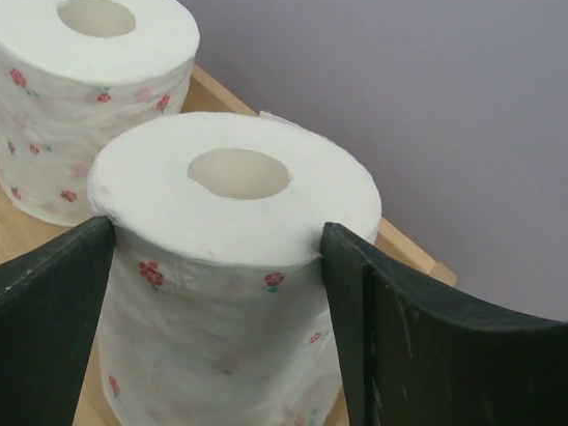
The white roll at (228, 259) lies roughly 2.1 cm from the fingertips.
